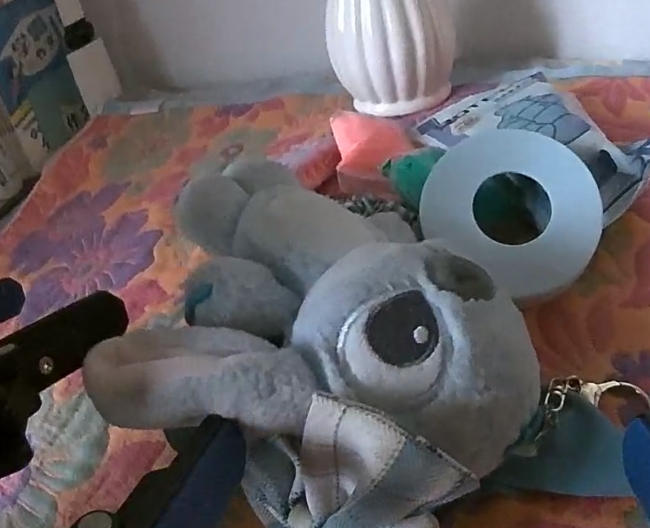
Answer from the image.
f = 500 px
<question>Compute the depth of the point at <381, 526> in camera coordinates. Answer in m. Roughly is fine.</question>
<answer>Roughly 0.10 metres.</answer>
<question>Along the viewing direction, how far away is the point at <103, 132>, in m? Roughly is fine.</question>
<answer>The depth is 0.46 metres.</answer>
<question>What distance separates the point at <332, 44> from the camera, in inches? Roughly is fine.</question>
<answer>I'd say 13 inches.</answer>
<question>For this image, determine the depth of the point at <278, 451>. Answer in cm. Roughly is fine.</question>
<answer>Maybe 12 centimetres.</answer>
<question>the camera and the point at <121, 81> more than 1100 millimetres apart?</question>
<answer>no</answer>
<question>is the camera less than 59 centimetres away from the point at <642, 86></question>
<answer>yes</answer>
